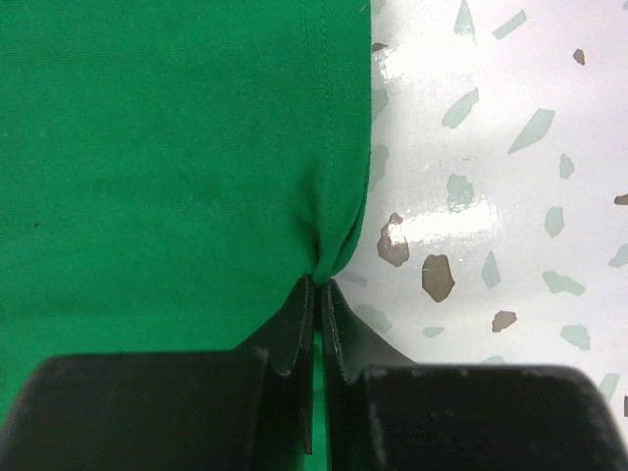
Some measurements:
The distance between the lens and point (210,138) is 5 in.
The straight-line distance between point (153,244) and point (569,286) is 6 in.
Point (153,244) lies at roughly 6 in from the camera.
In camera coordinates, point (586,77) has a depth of 5 in.
